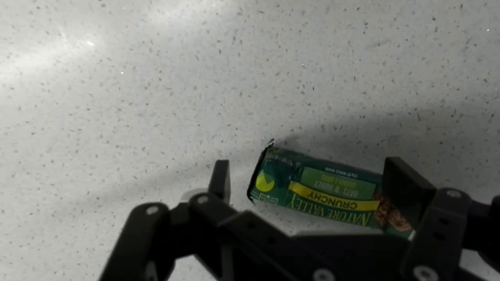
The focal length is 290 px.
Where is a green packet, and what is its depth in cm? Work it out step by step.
Position in the image: (329, 189)
Opposite edges: (328, 218), (341, 163)
Apparent size = √((341 - 328)² + (218 - 163)²) = 57 px
Real size ≈ 4.1 cm
Depth = focal length · real size / apparent size = 290 · 4.1 / 57 = 20.9 cm
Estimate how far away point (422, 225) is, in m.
0.087
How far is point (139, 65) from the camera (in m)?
0.215
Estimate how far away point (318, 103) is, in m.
0.213
